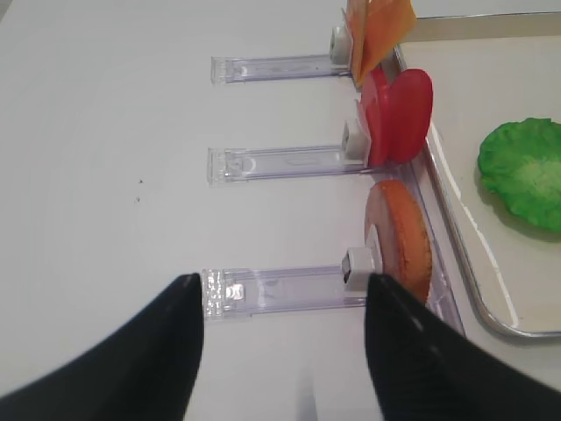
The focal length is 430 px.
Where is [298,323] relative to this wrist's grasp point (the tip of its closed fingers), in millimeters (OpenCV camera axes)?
(11, 68, 192)

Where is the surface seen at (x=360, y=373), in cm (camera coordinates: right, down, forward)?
(5.4, 12.4, 29.3)

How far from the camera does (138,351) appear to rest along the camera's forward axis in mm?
78

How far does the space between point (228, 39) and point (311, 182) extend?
0.232 m

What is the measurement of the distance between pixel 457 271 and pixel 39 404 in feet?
1.066

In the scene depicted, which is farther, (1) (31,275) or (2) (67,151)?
(2) (67,151)

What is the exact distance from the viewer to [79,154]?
16.26 inches

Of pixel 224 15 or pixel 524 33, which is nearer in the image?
pixel 524 33

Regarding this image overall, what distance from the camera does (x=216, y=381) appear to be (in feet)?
0.955

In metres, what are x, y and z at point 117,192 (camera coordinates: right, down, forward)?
(-0.147, 0.002, 0.386)

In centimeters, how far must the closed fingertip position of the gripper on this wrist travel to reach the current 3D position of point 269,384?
19.7

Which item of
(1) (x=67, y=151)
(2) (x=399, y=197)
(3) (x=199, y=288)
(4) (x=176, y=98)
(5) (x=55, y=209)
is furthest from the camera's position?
(4) (x=176, y=98)

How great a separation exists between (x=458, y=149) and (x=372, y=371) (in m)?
0.338

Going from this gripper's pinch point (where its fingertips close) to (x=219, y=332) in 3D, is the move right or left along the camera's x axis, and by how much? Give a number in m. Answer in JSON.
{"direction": "left", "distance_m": 0.046}

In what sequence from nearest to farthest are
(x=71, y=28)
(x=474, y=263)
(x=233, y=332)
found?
(x=233, y=332)
(x=474, y=263)
(x=71, y=28)

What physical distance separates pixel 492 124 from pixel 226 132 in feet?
0.853

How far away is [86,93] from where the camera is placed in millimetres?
466

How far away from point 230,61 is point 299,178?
18.4cm

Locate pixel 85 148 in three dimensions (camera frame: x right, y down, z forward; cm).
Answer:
(-19.0, -4.1, 41.8)

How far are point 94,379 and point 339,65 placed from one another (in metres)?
0.452

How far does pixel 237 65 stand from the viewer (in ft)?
1.596

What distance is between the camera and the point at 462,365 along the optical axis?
7.4 cm

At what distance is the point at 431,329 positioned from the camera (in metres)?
0.086

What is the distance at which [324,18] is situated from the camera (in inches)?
20.93

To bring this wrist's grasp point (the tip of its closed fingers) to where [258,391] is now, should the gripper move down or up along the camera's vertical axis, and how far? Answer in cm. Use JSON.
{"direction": "down", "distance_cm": 10.5}

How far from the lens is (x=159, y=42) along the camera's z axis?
517 millimetres

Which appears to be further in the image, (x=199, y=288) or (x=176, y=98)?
(x=176, y=98)
